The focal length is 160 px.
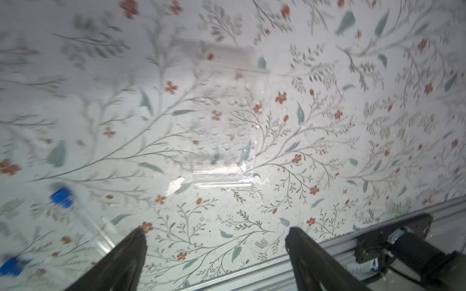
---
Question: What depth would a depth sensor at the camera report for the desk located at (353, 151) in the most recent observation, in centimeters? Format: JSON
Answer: {"estimate_cm": 28.0}

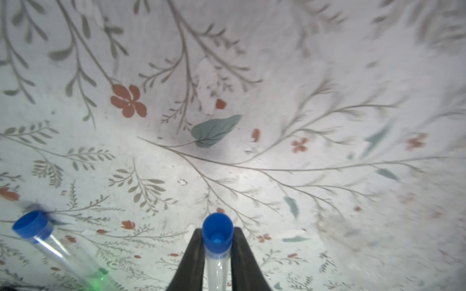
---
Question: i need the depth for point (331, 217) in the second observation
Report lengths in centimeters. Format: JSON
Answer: {"estimate_cm": 15.6}

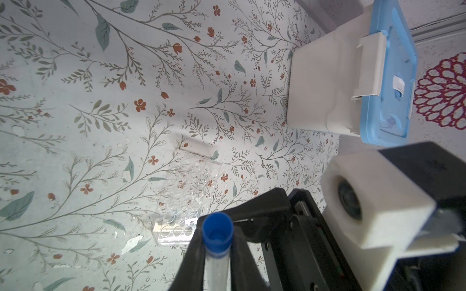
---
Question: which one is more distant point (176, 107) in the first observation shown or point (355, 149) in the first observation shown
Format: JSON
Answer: {"estimate": "point (355, 149) in the first observation shown"}

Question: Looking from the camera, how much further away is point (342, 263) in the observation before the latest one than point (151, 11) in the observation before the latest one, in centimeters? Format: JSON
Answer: {"estimate_cm": 13.5}

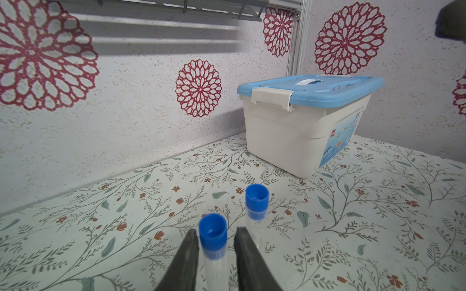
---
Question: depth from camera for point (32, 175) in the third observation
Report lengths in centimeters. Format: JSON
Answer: {"estimate_cm": 18.3}

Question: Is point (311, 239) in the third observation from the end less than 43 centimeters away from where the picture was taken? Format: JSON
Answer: {"estimate": true}

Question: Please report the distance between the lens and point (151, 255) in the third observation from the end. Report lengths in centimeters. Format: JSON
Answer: {"estimate_cm": 16.6}

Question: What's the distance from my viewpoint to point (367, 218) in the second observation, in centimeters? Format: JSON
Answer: {"estimate_cm": 16.0}

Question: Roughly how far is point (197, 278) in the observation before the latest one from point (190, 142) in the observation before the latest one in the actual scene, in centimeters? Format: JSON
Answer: {"estimate_cm": 23.5}

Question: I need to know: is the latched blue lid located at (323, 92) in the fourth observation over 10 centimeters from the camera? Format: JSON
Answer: {"estimate": true}

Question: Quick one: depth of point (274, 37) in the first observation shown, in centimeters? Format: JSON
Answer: {"estimate_cm": 20.1}

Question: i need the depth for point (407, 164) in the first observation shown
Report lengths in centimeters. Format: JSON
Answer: {"estimate_cm": 32.0}

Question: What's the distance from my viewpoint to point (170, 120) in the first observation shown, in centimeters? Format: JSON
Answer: {"estimate_cm": 20.1}

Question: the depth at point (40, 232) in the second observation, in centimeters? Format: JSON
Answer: {"estimate_cm": 12.0}

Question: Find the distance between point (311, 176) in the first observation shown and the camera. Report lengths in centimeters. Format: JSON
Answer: {"estimate_cm": 27.5}

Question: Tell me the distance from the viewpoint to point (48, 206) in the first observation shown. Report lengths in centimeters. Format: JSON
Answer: {"estimate_cm": 19.8}

